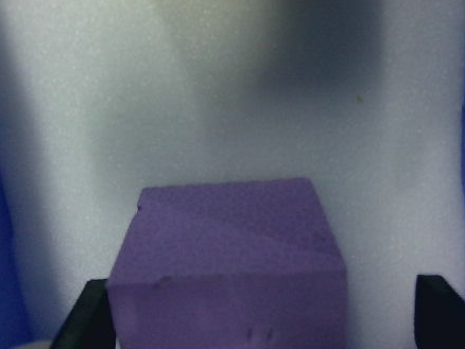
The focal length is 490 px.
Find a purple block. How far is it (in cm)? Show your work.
Location: (227, 275)
Edges: (112, 272), (345, 272)
Apparent span = 345 - 112 = 233 px
Actual span ~ 6.2 cm
Distance = focal length * actual span / apparent span = 490 * 6.2 / 233 = 13.0 cm
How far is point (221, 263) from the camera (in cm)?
13.2
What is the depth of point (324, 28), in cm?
17.0
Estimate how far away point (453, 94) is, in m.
0.175
